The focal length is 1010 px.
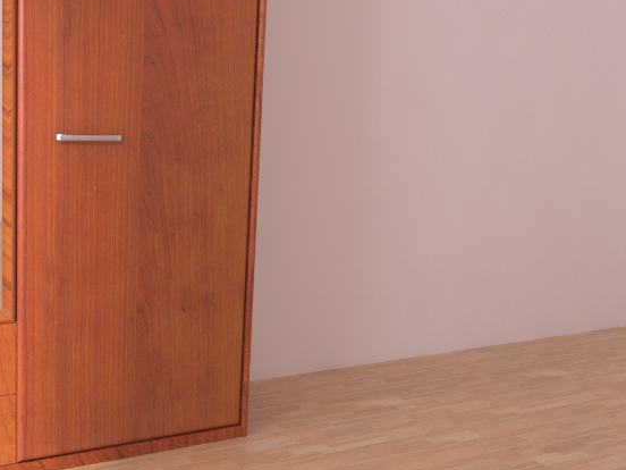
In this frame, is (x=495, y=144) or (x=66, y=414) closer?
(x=66, y=414)

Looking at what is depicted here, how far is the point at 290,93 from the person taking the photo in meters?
3.49

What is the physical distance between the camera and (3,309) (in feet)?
8.36

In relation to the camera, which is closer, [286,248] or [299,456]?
[299,456]

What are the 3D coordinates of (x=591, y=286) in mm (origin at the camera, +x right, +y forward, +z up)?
(1256, 4579, -234)

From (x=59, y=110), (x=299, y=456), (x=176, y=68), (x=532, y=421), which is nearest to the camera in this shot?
(x=59, y=110)

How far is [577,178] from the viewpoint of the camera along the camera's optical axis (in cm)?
441

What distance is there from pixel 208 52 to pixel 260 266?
0.99 meters

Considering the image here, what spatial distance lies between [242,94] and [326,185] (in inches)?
33.8

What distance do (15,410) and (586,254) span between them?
2792 millimetres

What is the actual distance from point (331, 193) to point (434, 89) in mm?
600

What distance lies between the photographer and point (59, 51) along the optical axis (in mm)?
2525

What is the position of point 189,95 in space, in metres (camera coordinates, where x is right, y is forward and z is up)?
(-0.34, 2.75, 0.38)

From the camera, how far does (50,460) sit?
8.82 ft

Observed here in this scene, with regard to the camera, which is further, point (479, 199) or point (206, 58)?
point (479, 199)

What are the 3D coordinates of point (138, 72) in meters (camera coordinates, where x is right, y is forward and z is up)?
(-0.46, 2.66, 0.43)

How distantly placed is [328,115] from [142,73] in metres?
1.06

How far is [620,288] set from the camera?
470cm

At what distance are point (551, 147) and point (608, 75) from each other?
439 mm

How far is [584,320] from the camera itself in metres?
4.59

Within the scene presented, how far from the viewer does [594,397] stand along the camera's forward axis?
3641 millimetres

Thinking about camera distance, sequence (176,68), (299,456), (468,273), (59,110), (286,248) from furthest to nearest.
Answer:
(468,273), (286,248), (299,456), (176,68), (59,110)

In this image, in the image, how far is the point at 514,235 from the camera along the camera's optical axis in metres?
4.24
